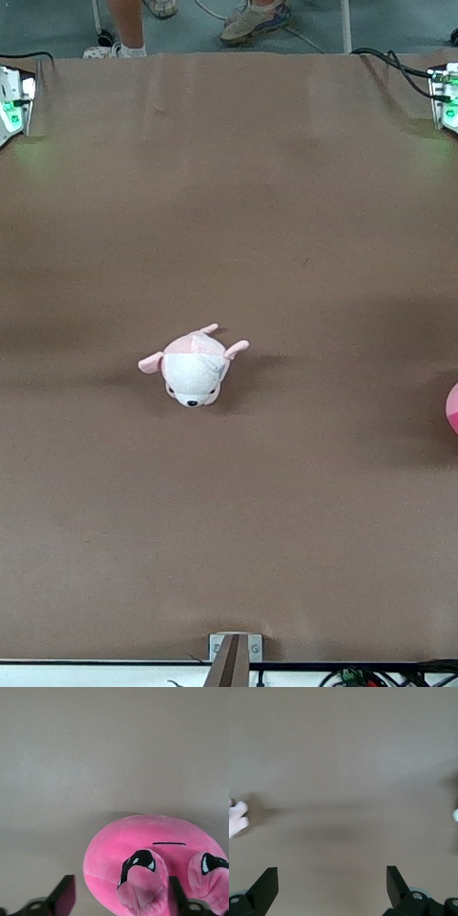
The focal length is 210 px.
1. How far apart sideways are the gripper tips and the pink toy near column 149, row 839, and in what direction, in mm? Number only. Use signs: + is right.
25
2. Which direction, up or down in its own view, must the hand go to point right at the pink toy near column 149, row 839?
up
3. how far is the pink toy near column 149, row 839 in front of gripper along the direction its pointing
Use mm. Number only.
55
